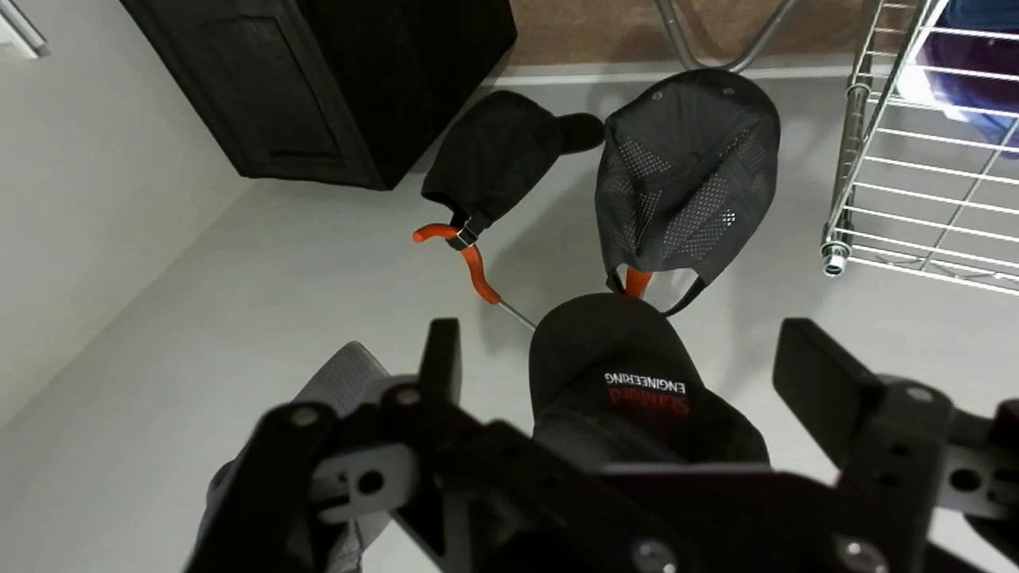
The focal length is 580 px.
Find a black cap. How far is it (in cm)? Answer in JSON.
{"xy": [507, 140], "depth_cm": 68.5}
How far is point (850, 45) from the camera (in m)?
1.332
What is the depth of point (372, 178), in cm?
128.5
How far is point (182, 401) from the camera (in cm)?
117.4
